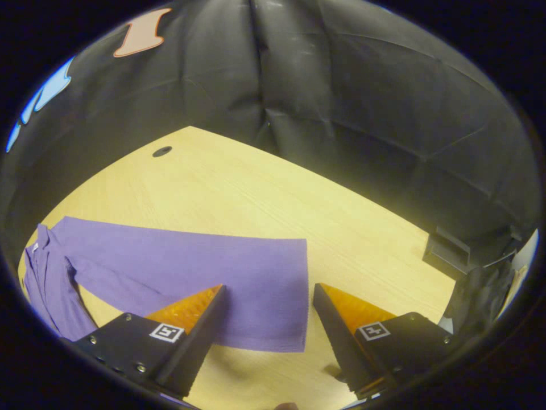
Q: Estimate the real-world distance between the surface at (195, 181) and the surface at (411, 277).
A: Around 307 mm.
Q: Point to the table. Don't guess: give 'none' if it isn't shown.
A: (258, 193)
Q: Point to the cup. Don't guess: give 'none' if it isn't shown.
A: none
